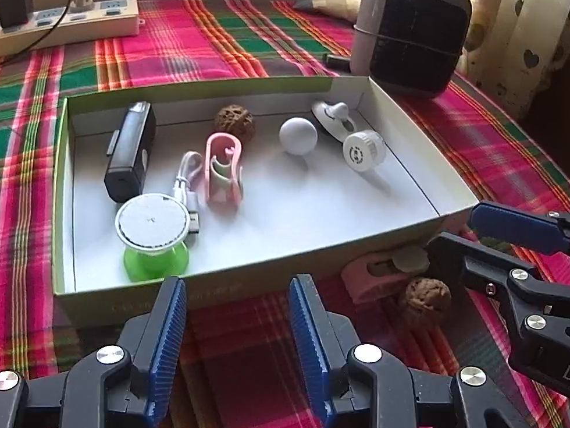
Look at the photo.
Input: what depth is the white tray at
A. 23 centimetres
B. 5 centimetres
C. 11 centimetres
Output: A
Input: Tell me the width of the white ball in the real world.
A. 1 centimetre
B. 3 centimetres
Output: B
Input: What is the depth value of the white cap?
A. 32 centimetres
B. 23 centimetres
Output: B
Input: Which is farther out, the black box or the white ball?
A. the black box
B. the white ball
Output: B
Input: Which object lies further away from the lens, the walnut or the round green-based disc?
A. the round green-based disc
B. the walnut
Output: B
